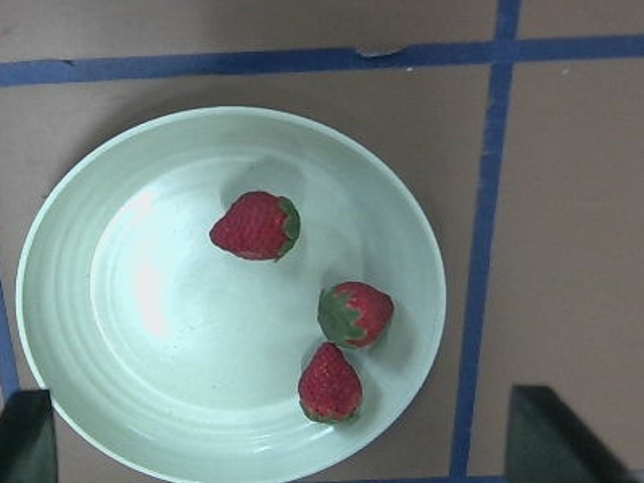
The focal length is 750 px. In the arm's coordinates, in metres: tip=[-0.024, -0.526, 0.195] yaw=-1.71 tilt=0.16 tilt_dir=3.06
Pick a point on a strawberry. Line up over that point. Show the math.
Strawberry: at (256, 229)
Where the gripper would land: (256, 157)
Gap right in the picture: about -0.001 m
Gap up in the picture: about -0.023 m
Picture right, in the arm's axes = (cos(yaw), sin(yaw)) = (cos(-1.71), sin(-1.71)) = (-0.139, -0.990)
Picture up, in the arm's axes = (-sin(yaw), cos(yaw)) = (0.990, -0.139)
Move = gap right * picture right + gap up * picture up = -0.001 * (-0.139, -0.990) + (-0.023) * (0.990, -0.139) = (-0.023, 0.004) m
New position = tip + move = (-0.024, -0.526) + (-0.023, 0.004) = (-0.047, -0.522) m
Distance to move = sqrt((-0.023)^2 + 0.004^2) = 0.023 m
Already lined up (within 0.02 m)? 0.023 >= 0.02, so no
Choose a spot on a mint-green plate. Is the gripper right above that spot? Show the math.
Mint-green plate: at (168, 343)
Where the gripper would land: (256, 157)
Gap right in the picture: about -0.044 m
Gap up in the picture: about -0.098 m
Picture right, in the arm's axes = (cos(yaw), sin(yaw)) = (cos(-1.71), sin(-1.71)) = (-0.139, -0.990)
Picture up, in the arm's axes = (-sin(yaw), cos(yaw)) = (0.990, -0.139)
Move = gap right * picture right + gap up * picture up = -0.044 * (-0.139, -0.990) + (-0.098) * (0.990, -0.139) = (-0.091, 0.057) m
New position = tip + move = (-0.024, -0.526) + (-0.091, 0.057) = (-0.115, -0.469) m
Distance to move = sqrt((-0.091)^2 + 0.057^2) = 0.107 m
Lined up (within 0.02 m)? 0.107 >= 0.02, so no
